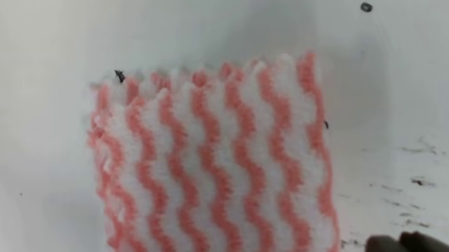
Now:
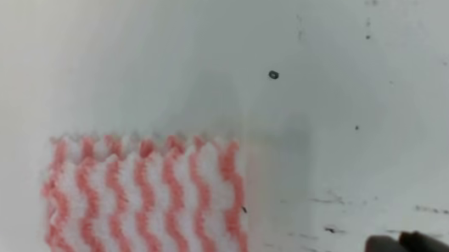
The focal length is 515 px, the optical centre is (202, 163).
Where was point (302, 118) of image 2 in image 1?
[396, 56]
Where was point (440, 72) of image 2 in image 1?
out of view
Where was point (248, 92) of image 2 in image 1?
[334, 26]
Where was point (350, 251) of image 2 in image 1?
[438, 206]
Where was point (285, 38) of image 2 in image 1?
out of view
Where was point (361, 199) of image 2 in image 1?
out of view
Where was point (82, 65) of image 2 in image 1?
out of view
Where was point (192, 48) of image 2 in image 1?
out of view
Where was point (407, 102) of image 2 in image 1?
out of view
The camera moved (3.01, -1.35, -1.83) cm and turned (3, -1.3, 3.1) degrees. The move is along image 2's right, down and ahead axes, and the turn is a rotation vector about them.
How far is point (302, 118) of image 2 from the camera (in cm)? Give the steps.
In image 1: (396, 56)
Lens distortion: small
With the camera's turn undone = (396, 56) rotated by (-3, 1.3, -3.1) degrees = (402, 72)
Disparity in x = 402 - 302 = 100 px
Pixels from centre = 402 - 202 = 200 px
Depth = (focal length · move right - pixels from centre · move ahead) / disparity = (515 · 3.01 - 200 · (-1.83)) / 100 = (1550.15 - (-366)) / 100 = 1916.15 / 100 = 19.2 cm
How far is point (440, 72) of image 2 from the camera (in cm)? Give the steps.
In image 1: out of view, so can't triangulate
Depth by eye ≈ 17.9 cm
